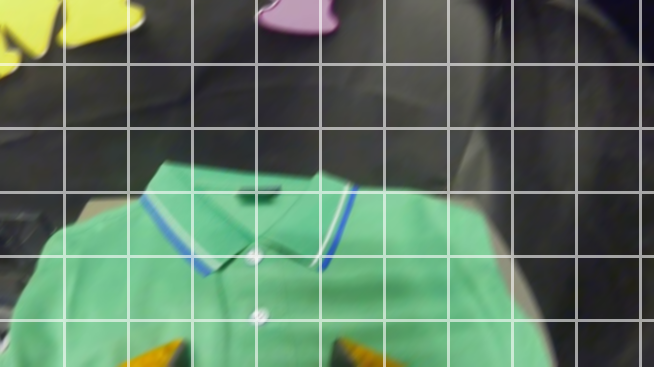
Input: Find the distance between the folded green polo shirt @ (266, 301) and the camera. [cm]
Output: That's 13.2 centimeters.
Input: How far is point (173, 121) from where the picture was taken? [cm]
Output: 46.8 centimeters from the camera.
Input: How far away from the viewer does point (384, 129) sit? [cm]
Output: 52.5 centimeters.
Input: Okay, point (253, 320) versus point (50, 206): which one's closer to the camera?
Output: Point (253, 320), it seems.
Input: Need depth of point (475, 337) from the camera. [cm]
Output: Looks like 12.4 centimeters.
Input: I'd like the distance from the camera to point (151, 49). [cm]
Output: I'd estimate 37.4 centimeters.
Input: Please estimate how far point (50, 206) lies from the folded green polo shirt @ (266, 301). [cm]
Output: Estimated: 67.5 centimeters.
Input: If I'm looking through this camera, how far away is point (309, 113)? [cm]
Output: It's roughly 51.6 centimeters from the lens.
